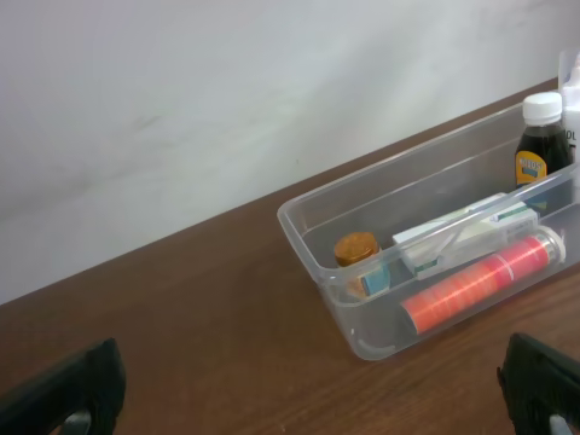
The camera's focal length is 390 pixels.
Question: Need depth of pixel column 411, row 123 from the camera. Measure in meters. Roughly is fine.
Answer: About 0.66 m.

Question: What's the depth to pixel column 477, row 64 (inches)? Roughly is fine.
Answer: Somewhere near 25 in.

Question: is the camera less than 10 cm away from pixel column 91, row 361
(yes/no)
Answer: Yes

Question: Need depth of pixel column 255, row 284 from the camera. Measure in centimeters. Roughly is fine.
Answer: 45 cm.

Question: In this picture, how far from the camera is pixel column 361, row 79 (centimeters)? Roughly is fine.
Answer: About 61 cm.

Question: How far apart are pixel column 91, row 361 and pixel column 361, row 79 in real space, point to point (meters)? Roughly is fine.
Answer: It's about 0.60 m.

